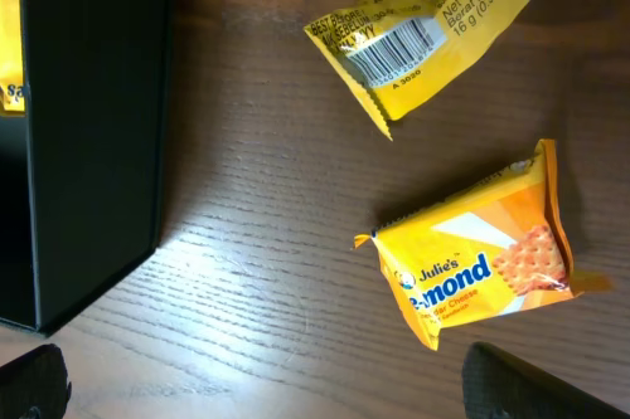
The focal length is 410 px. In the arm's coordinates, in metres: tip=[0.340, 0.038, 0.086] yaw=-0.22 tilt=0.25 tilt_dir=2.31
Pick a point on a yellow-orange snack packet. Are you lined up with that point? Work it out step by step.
Yellow-orange snack packet: at (476, 256)
Spot straight below the gripper: (304, 240)
Error right in the image ≈ 0.066 m
Error up in the image ≈ 0.008 m (measured parallel to the ground, though from here the point appears below the landing spot)
Image right, in the arm's axes = (cos(yaw), sin(yaw)) = (cos(-0.22), sin(-0.22)) = (0.976, -0.218)
Image up, in the arm's axes = (-sin(yaw), cos(yaw)) = (0.218, 0.976)
Move = error right × image right + error up × image up = 0.066 × (0.976, -0.218) + 0.008 × (0.218, 0.976) = (0.066, -0.007) m
New position = tip + move = (0.340, 0.038) + (0.066, -0.007) = (0.406, 0.031) m
Length of the move = √(0.066² + (-0.007)²) = 0.066 m
Lined up (within 0.02 m)? 0.066 ≥ 0.02, so no
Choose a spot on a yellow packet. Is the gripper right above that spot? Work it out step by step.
Yellow packet: at (397, 44)
Spot straight below the gripper: (304, 240)
Error right in the image ≈ 0.030 m
Error up in the image ≈ 0.077 m
Image right, in the arm's axes = (cos(yaw), sin(yaw)) = (cos(-0.22), sin(-0.22)) = (0.976, -0.218)
Image up, in the arm's axes = (-sin(yaw), cos(yaw)) = (0.218, 0.976)
Move = error right × image right + error up × image up = 0.030 × (0.976, -0.218) + 0.077 × (0.218, 0.976) = (0.046, 0.069) m
New position = tip + move = (0.340, 0.038) + (0.046, 0.069) = (0.386, 0.107) m
Length of the move = √(0.046² + 0.069²) = 0.083 m
Lined up (within 0.02 m)? 0.083 ≥ 0.02, so no
